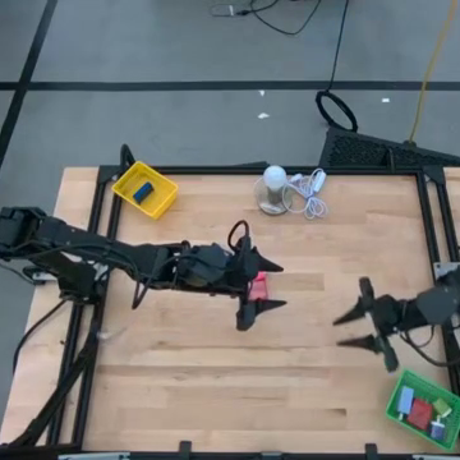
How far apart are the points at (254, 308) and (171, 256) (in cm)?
17.7
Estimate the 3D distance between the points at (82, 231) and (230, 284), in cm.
26.8
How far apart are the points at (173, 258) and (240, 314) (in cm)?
15.9
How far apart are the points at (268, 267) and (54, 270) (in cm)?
42.7
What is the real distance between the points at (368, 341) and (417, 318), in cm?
9.9
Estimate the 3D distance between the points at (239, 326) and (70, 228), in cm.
33.6
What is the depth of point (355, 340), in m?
0.76
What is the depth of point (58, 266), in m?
0.81
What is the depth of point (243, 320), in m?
0.73
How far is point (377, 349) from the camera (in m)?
0.73
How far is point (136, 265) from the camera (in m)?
0.70
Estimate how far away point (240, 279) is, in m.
0.72
